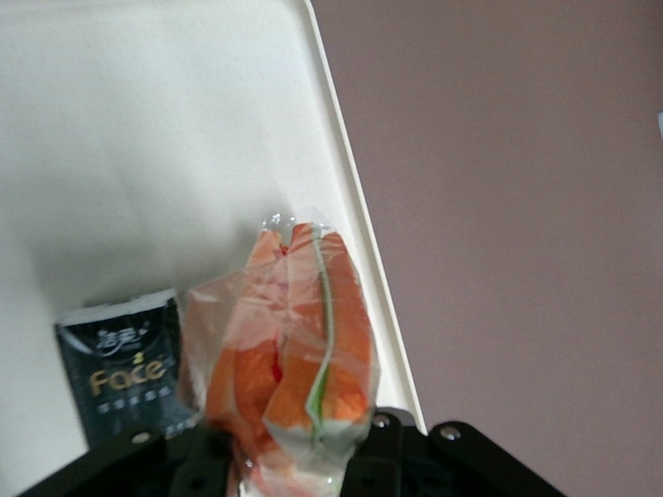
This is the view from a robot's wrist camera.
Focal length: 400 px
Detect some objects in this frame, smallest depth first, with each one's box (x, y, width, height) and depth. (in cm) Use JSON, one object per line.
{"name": "black tissue packet", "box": [55, 290, 137, 157], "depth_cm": 18.8}
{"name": "white plastic tray", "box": [0, 0, 424, 496], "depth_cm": 21.4}

